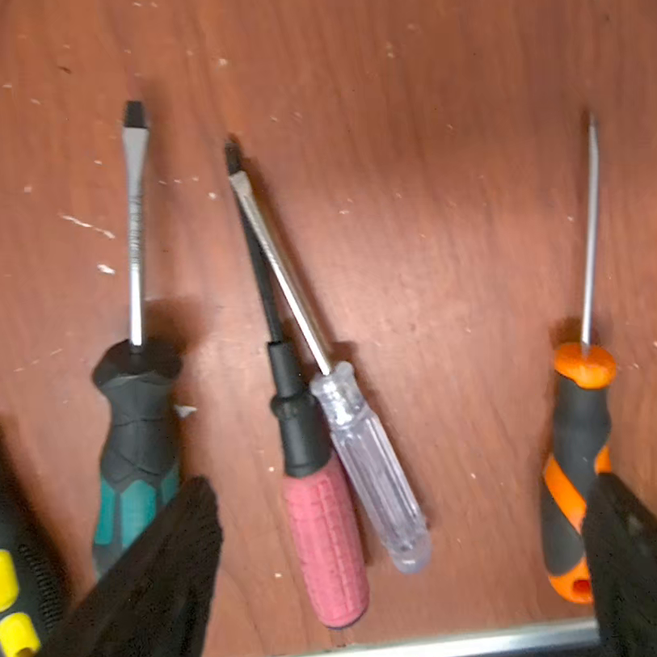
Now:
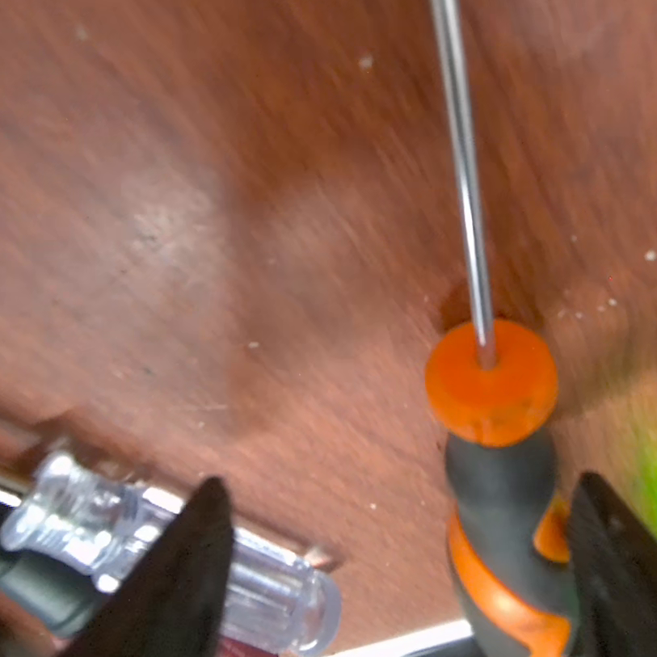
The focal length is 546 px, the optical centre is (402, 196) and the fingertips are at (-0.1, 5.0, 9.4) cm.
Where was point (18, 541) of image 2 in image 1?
[318, 393]
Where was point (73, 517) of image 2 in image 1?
[346, 395]
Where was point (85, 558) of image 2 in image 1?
[340, 420]
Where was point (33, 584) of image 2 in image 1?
[297, 432]
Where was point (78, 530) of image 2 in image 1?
[345, 403]
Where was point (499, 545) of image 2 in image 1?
[578, 458]
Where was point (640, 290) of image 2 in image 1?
[649, 363]
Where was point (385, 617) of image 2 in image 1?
[431, 608]
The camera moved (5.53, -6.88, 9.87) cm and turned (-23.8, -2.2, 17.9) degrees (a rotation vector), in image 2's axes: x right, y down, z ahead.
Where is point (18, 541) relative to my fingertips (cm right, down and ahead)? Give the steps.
In image 1: (318, 393)
Lens distortion: small
Without the rotation = (318, 393) rotated by (23.8, 2.2, -17.9) degrees = (370, 173)
Shift in y = 173 - 541 = -368 px
Pixels from centre = 173 - 196 = -23 px
Depth = (focal length * move down - pixels from centre * move ahead) / shift = (546 * (-6.88) - (-23) * 9.87) / (-368) = (-3756.48 - (-227.01)) / (-368) = -3529.47 / (-368) = 9.6 cm
Right of the camera ≈ -6.8 cm
Down from the camera ≈ 5.7 cm
Offset = (right, down, depth) - fingertips = (-6.8, 5.7, 9.6) - (-0.1, 5.0, 9.4) = (-6.7, 0.7, 0.2) cm
Between the fingers? no
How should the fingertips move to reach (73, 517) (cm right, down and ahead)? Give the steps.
In image 1: (346, 395)
Lens distortion: small
Without the rotation = (346, 395) rotated by (23.8, 2.2, -17.9) degrees = (395, 167)
Shift in y = 167 - 517 = -350 px
Pixels from centre = 167 - 196 = -29 px
Depth = (focal length * move down - pixels from centre * move ahead) / shift = (546 * (-6.88) - (-29) * 9.87) / (-350) = (-3756.48 - (-286.23)) / (-350) = -3470.25 / (-350) = 9.9 cm
Right of the camera ≈ -6.0 cm
Down from the camera ≈ 5.5 cm
Offset = (right, down, depth) - fingertips = (-6.0, 5.5, 9.9) - (-0.1, 5.0, 9.4) = (-5.9, 0.5, 0.5) cm
Between the fingers? no
